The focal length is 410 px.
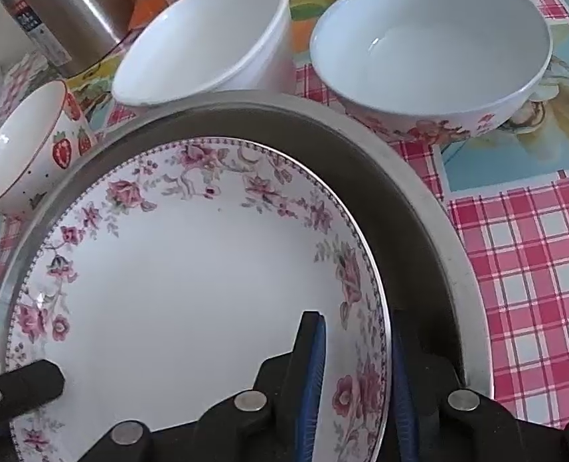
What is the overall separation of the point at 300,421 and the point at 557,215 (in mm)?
152

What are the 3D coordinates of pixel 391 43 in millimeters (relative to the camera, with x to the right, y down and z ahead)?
(55, -102, 199)

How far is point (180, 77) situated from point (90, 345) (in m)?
0.18

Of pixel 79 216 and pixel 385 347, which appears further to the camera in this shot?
pixel 79 216

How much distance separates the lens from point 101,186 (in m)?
0.19

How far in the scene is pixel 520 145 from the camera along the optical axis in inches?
7.00

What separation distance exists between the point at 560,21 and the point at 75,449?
14.60 inches

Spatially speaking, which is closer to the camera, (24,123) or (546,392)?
(546,392)

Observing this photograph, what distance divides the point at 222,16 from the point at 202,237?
0.542ft

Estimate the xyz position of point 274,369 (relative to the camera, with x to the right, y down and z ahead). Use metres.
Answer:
(-0.003, 0.034, 0.095)

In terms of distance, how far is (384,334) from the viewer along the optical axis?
0.10m

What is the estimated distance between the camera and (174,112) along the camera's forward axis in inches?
7.24

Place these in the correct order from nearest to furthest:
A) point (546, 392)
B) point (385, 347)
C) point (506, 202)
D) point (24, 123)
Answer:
1. point (385, 347)
2. point (546, 392)
3. point (506, 202)
4. point (24, 123)

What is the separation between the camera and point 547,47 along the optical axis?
13.5 centimetres

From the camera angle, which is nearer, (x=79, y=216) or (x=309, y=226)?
(x=309, y=226)

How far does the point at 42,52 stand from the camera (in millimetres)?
379

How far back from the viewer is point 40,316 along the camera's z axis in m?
0.17

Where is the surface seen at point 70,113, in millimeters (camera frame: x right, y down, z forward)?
(-152, -78, 249)

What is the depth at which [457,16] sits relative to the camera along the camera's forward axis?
18.5 centimetres

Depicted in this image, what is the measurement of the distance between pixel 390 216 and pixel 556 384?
0.327ft

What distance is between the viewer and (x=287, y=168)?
0.15 m

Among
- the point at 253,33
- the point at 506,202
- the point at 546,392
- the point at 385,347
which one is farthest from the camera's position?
the point at 253,33

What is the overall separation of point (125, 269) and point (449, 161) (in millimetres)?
166
